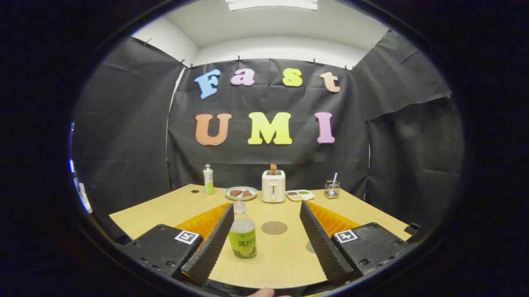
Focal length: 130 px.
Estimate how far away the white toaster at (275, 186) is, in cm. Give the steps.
Real span ≈ 12.0 cm
Opposite edges: (262, 186), (285, 186)
Span in the image = 285 - 262 = 23 px
Distance from the camera = focal length · real span / span in the image = 130 · 12.0 / 23 = 67.8 cm
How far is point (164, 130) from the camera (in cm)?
85.7
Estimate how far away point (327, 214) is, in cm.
10.5
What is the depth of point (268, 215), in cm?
49.4
